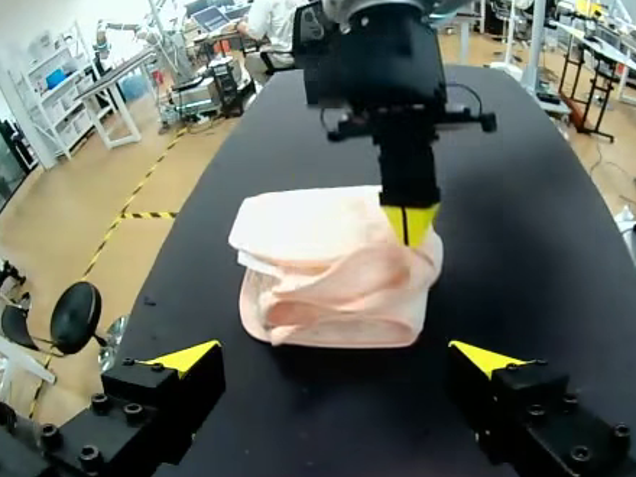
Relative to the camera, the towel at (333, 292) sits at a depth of 26 centimeters.
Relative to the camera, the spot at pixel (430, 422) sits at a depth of 22 centimeters.
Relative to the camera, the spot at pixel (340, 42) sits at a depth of 18 centimeters.
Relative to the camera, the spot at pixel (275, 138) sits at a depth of 55 centimeters.
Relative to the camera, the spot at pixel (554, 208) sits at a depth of 34 centimeters.
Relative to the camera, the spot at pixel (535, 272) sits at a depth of 29 centimeters.
